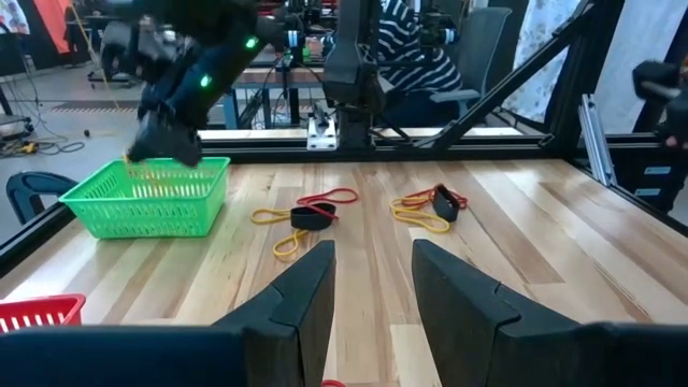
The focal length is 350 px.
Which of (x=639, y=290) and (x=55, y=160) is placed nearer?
(x=639, y=290)

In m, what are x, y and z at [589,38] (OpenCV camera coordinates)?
(0.363, -0.236, 0.514)

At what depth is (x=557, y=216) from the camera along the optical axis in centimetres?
43.4

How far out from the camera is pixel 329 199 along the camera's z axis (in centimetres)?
46.9

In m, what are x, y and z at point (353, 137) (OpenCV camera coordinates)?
(0.011, -0.098, 0.577)

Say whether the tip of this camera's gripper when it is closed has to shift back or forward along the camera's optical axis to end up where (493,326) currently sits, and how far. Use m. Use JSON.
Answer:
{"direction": "back", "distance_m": 0.049}

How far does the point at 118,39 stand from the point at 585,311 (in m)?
0.47

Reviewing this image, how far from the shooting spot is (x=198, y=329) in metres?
0.04

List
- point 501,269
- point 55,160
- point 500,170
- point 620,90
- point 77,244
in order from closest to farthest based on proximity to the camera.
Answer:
point 501,269, point 77,244, point 500,170, point 620,90, point 55,160

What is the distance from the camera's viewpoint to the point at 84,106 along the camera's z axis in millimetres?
4198

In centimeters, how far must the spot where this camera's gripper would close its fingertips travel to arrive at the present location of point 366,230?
29.8

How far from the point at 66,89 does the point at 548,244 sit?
19.372 ft

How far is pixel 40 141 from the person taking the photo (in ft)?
10.54

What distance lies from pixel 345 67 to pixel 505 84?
254 millimetres

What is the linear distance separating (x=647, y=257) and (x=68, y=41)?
6803 millimetres

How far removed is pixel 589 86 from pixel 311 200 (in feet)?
1.56

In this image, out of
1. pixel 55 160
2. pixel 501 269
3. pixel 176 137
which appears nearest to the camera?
pixel 176 137

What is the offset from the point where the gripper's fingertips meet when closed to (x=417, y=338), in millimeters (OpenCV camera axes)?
(46, 92, 164)

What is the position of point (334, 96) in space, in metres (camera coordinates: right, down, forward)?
(-0.018, -0.155, 0.538)

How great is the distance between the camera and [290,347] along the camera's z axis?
0.05m

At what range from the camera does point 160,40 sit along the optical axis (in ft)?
1.06

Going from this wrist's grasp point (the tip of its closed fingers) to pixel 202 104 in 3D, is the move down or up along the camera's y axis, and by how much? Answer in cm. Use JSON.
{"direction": "up", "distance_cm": 11.1}

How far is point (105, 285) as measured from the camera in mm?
324

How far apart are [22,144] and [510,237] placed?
13.634 feet

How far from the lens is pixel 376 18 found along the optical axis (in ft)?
1.69

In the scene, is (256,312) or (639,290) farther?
(639,290)
